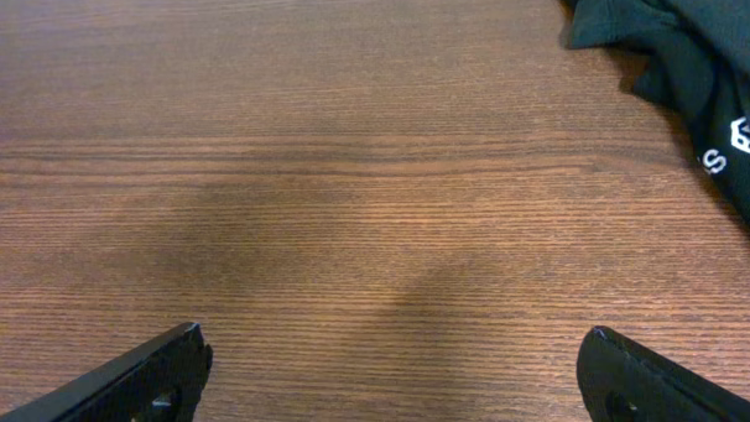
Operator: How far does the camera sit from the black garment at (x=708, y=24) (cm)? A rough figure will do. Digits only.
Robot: 20
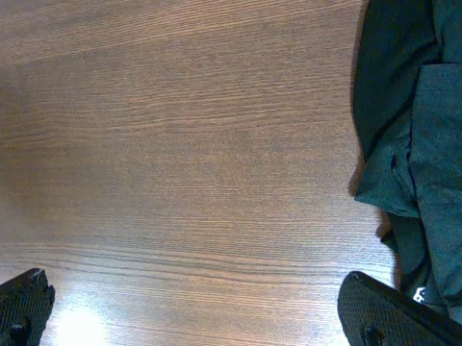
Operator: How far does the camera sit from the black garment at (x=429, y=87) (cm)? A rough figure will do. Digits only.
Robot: 27
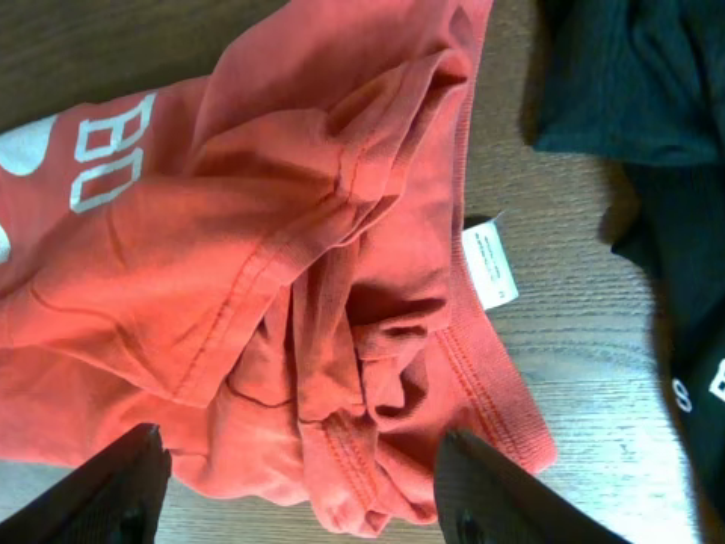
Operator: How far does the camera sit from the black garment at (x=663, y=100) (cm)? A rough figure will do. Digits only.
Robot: 15
